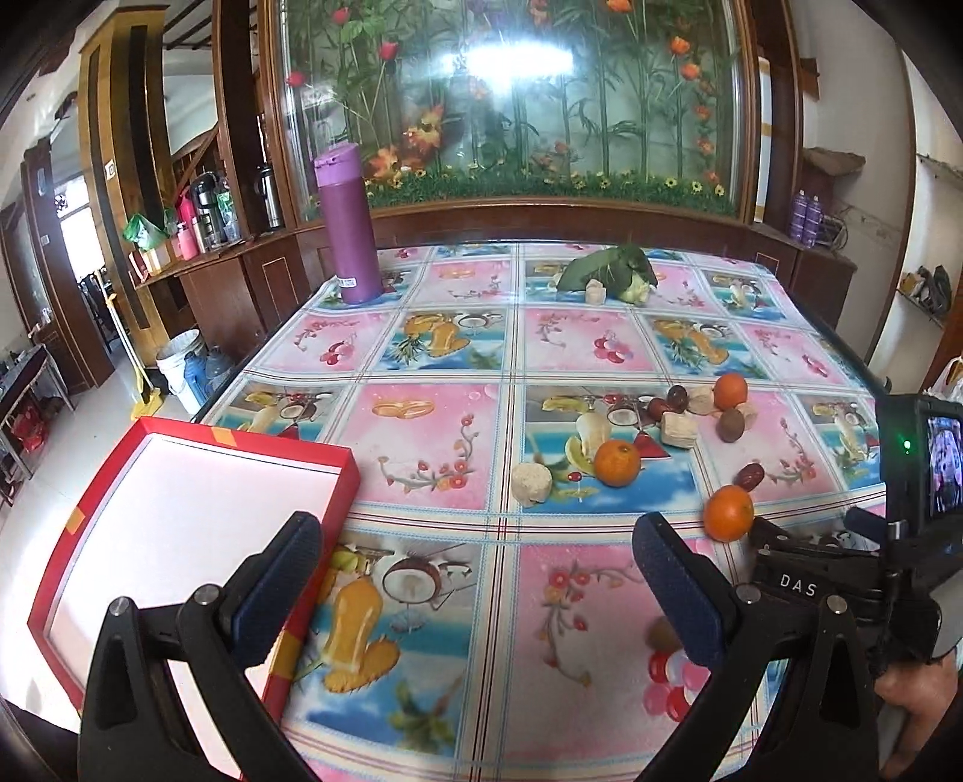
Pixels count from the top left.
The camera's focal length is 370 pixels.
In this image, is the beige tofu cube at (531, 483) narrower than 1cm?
no
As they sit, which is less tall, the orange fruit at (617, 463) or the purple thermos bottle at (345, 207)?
orange fruit
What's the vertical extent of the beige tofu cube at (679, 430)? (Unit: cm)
2.3
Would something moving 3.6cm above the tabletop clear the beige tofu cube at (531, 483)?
yes
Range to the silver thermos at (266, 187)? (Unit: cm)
116.1
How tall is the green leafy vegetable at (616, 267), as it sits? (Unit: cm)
6.3
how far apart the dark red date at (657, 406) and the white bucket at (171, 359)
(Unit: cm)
197.0
